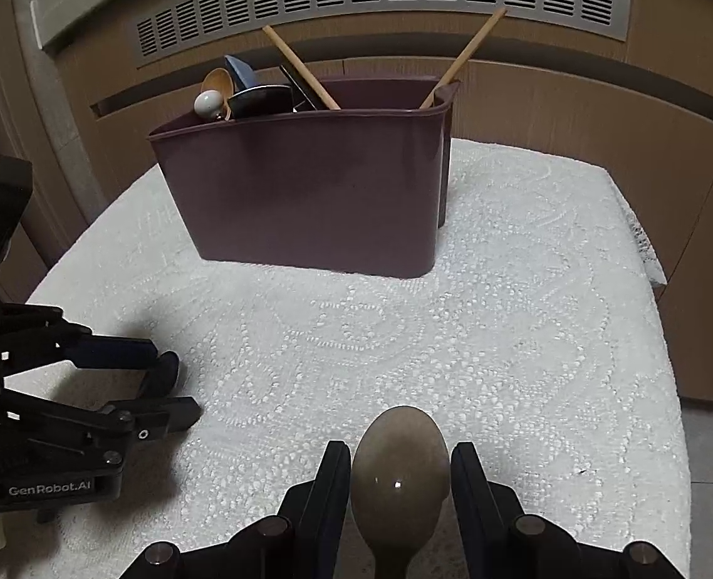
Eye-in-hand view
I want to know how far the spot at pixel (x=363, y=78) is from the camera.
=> It's about 0.229 metres away.
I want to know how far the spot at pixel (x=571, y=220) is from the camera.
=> It's about 0.267 metres away.
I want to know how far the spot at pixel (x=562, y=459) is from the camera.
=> It's about 0.138 metres away.
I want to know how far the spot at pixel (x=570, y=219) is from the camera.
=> It's about 0.268 metres away.
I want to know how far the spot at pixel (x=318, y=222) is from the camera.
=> It's about 0.222 metres away.
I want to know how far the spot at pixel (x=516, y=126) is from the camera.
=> It's about 0.366 metres away.
